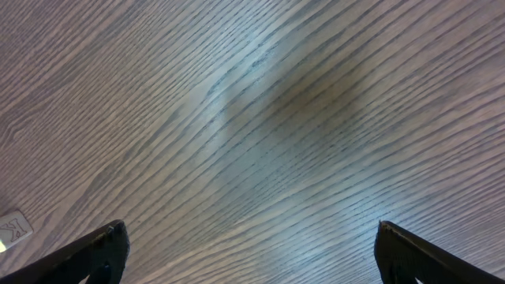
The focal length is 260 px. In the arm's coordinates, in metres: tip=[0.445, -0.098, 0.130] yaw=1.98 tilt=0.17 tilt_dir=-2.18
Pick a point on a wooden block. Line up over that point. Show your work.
Wooden block: pixel (16, 229)
Spot straight below the gripper: (265, 138)
Gap right in the image ≈ -0.262 m
Gap up in the image ≈ -0.107 m
Image right, in the arm's axes = (cos(yaw), sin(yaw)) = (cos(1.98), sin(1.98)) = (-0.398, 0.917)
Image up, in the arm's axes = (-sin(yaw), cos(yaw)) = (-0.917, -0.398)
Move = gap right × image right + gap up × image up = -0.262 × (-0.398, 0.917) + (-0.107) × (-0.917, -0.398) = (0.202, -0.198) m
Goal = tip + move = (0.445, -0.098) + (0.202, -0.198) = (0.647, -0.296) m
Distance to move = √(0.202² + (-0.198)²) = 0.283 m
Lined up before moving (within 0.02 m)? 0.283 ≥ 0.02, so no
